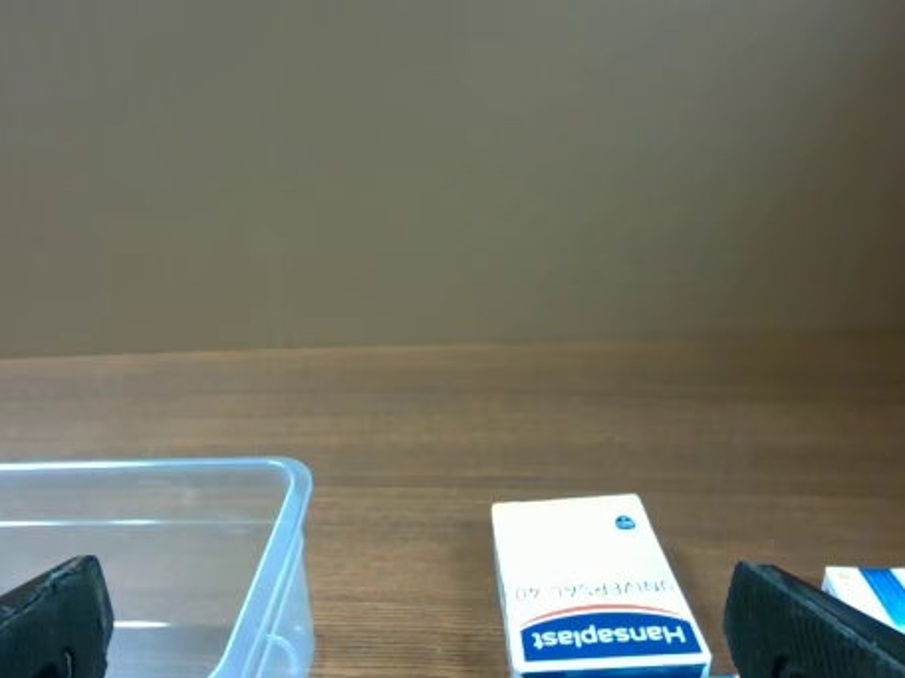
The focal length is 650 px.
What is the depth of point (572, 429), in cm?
48.5
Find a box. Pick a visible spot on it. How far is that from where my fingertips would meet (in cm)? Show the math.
Where the fingertips would meet: pixel (433, 590), depth ≈ 9.5 cm
Box: pixel (596, 615), depth ≈ 27.9 cm
Ahead = object depth - fingertip depth = 27.9 - 9.5 = 18.4 cm
Right of the fingertips ≈ 7.1 cm
Down from the fingertips ≈ 7.9 cm
Distance = √(ahead² + right² + down²) = √(18.4² + 7.1² + 7.9²) = 21.2 cm
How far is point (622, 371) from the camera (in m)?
0.564
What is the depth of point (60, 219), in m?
0.602
